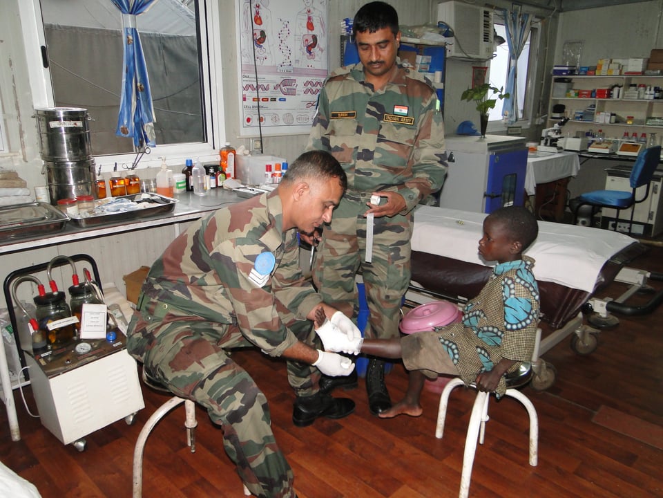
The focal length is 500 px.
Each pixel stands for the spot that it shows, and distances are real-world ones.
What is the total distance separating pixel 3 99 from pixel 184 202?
960 millimetres

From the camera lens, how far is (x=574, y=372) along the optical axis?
261 centimetres

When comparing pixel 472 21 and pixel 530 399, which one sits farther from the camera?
pixel 472 21

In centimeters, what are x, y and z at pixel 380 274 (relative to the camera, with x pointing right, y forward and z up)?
(22, 223, -11)

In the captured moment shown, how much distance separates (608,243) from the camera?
97.5 inches

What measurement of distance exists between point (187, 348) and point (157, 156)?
1.84m

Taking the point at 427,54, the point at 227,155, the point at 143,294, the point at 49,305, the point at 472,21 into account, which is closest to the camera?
the point at 143,294

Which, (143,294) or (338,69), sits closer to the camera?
(143,294)

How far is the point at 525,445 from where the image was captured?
205 cm

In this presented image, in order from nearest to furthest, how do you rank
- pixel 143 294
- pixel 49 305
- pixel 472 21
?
pixel 143 294
pixel 49 305
pixel 472 21

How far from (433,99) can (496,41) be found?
152 inches

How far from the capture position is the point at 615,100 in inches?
229

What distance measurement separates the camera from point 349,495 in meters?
1.78

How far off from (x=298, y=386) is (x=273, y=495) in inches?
25.4

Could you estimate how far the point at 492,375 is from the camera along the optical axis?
1.68 metres

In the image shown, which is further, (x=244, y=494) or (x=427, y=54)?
(x=427, y=54)

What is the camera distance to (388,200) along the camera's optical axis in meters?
2.08

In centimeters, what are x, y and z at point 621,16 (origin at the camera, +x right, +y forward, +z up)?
(345, 591, 275)

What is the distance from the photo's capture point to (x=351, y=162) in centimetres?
226

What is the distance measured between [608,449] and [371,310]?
43.8 inches

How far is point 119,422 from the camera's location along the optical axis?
2.22 m

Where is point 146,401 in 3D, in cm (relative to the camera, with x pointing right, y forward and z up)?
(-89, 238, -73)

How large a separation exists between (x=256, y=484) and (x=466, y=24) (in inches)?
178
